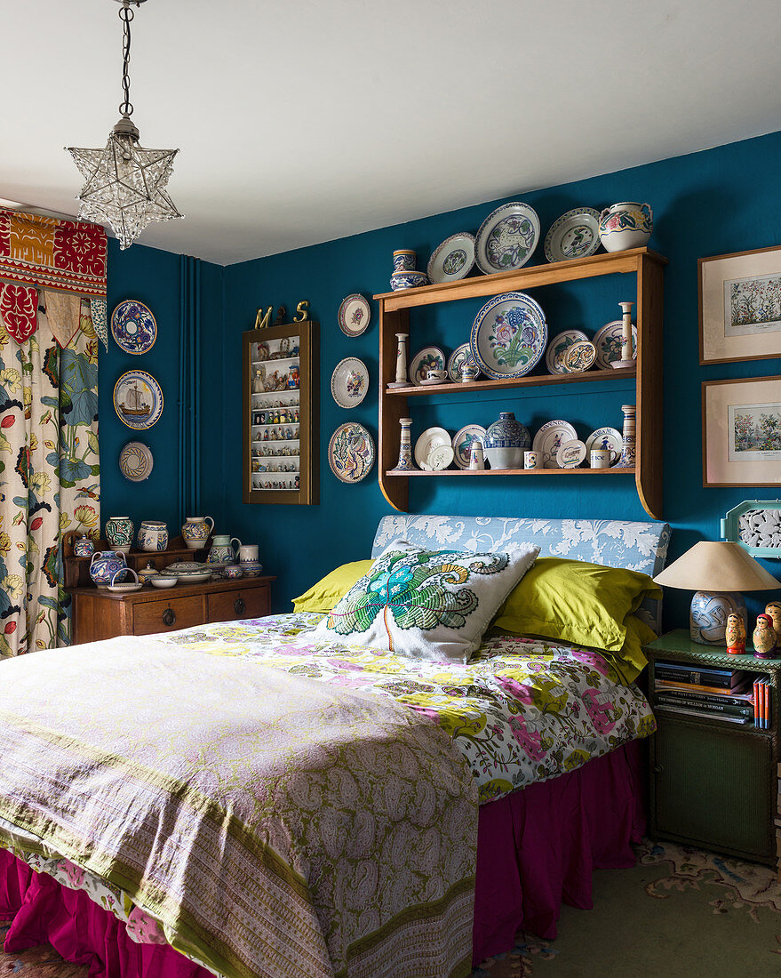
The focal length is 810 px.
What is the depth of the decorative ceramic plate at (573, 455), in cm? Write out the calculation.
Endpoints: (556, 454), (586, 454)
Actual span ≈ 12.7 cm
Span in the image = 586 − 556 = 30 px
Distance from the camera = focal length × actual span ÷ span in the image = 810 × 12.7 ÷ 30 = 342.9 cm
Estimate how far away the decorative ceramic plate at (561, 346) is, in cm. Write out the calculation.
Endpoints: (578, 329), (549, 372)
Actual span ≈ 22.1 cm
Span in the image = √((578 − 549)² + (372 − 329)²) = 52 px
Distance from the camera = focal length × actual span ÷ span in the image = 810 × 22.1 ÷ 52 = 344.2 cm
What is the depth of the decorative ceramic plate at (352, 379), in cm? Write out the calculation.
Endpoints: (349, 357), (349, 408)
Actual span ≈ 27.1 cm
Span in the image = 408 − 357 = 51 px
Distance from the camera = focal length × actual span ÷ span in the image = 810 × 27.1 ÷ 51 = 430.4 cm
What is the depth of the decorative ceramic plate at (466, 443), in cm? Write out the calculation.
Endpoints: (480, 425), (458, 467)
Actual span ≈ 22.2 cm
Span in the image = √((480 − 458)² + (467 − 425)²) = 47 px
Distance from the camera = focal length × actual span ÷ span in the image = 810 × 22.2 ÷ 47 = 382.6 cm
